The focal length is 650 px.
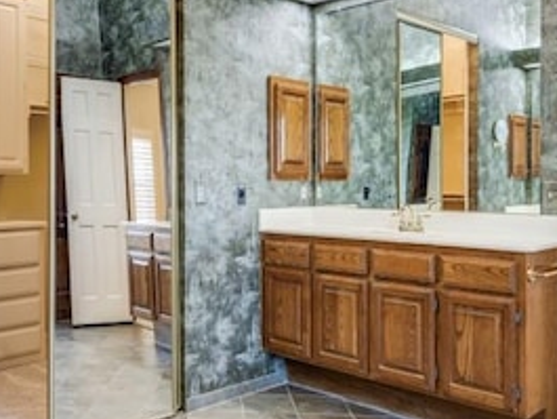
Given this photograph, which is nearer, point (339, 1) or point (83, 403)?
point (83, 403)

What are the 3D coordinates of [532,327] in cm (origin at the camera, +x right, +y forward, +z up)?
(106, 307, -50)

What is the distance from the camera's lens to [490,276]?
3101 millimetres

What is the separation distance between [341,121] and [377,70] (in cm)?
38

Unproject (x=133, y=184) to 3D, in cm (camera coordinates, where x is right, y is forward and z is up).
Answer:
(-80, 347, 14)

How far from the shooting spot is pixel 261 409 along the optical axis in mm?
3593

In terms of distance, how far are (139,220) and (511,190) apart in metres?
1.91

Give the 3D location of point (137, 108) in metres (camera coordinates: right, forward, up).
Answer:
(-0.77, 3.43, 0.55)

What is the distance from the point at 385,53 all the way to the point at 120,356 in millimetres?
2371

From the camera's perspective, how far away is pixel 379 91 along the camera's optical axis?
13.5 ft

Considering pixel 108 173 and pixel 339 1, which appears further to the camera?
pixel 339 1

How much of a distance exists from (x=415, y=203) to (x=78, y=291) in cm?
201

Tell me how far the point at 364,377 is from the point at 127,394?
126 cm

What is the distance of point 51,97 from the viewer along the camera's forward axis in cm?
286

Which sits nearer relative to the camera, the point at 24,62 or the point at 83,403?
the point at 83,403

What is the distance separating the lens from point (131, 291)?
3565mm

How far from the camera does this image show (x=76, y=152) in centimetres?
327

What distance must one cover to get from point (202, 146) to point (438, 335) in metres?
1.50

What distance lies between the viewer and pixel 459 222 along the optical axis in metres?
3.78

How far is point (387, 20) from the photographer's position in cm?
401

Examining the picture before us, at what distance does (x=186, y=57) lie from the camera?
341cm
